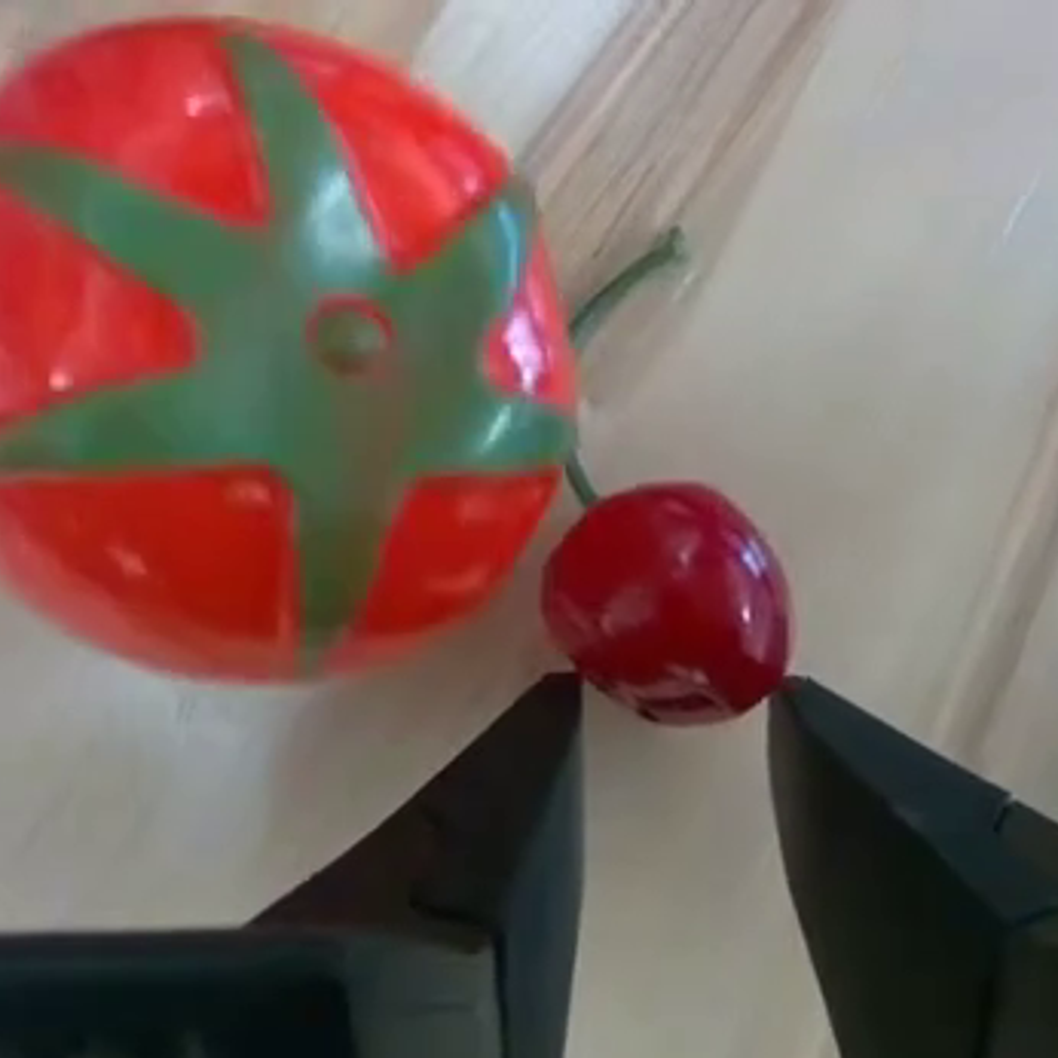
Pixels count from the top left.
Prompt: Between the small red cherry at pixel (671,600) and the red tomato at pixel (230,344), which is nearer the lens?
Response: The red tomato, it seems.

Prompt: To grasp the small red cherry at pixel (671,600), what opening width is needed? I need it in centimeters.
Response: Around 2.7 cm across.

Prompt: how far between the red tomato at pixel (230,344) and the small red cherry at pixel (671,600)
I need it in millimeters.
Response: Best guess: 48 mm.

